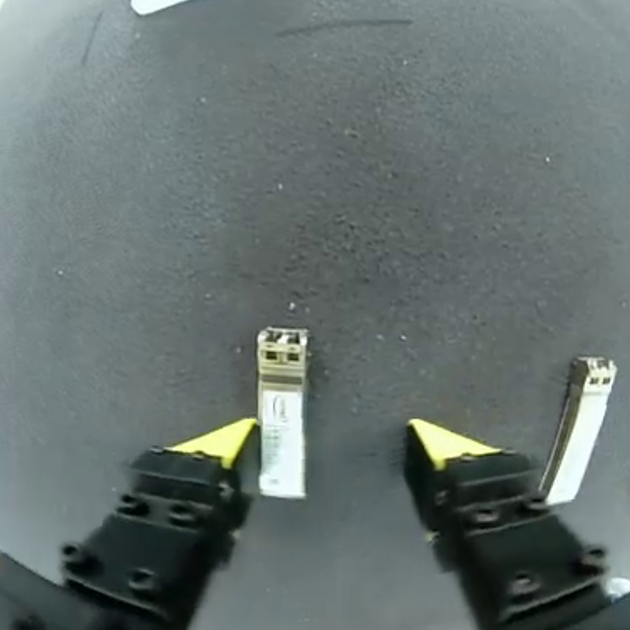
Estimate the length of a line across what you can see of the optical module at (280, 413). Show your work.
Real size ≈ 1.4 cm
Endpoints: (258, 413), (304, 413)
Size in pixels = 304 - 258 = 46 px
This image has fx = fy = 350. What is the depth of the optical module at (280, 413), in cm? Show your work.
Distance from the camera = focal length · real size / size in pixels = 350 · 1.4 / 46 = 10.7 cm
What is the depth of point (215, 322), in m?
0.11
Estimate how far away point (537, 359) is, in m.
0.10
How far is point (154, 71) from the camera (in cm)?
11.3
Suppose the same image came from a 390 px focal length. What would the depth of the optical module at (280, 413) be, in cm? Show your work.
Distance from the camera = focal length · real size / size in pixels = 390 · 1.4 / 46 = 11.9 cm
